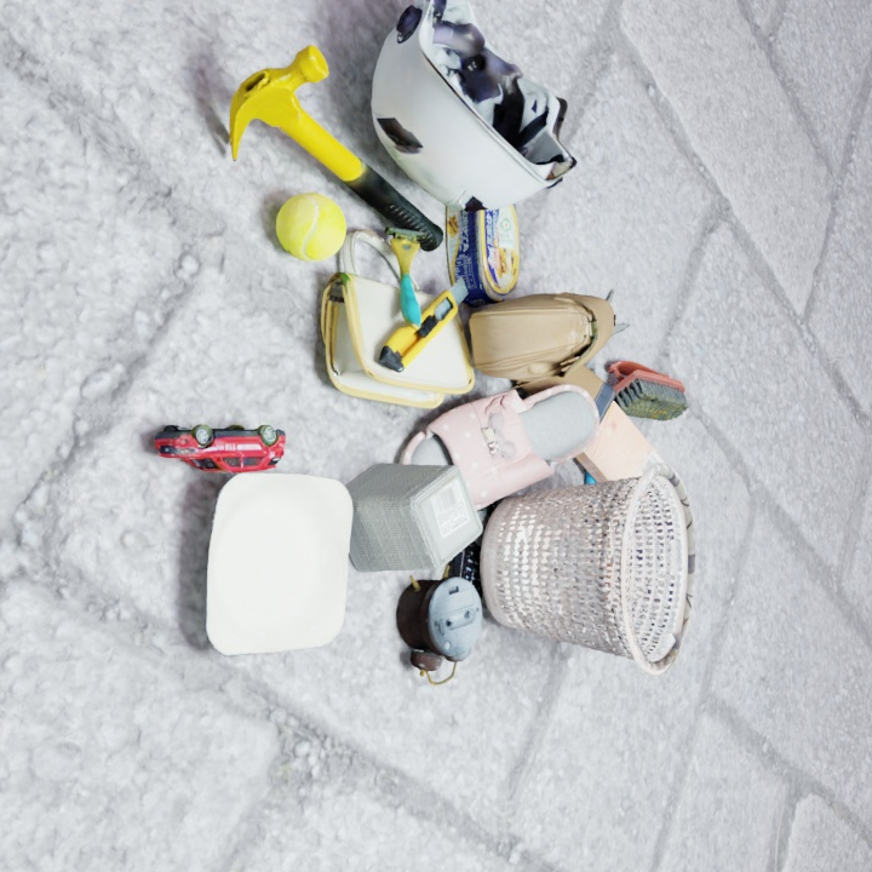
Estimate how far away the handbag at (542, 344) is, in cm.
122.6
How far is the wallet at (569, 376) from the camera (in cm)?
134.5
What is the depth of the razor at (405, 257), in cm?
112.2
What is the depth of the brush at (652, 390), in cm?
149.8
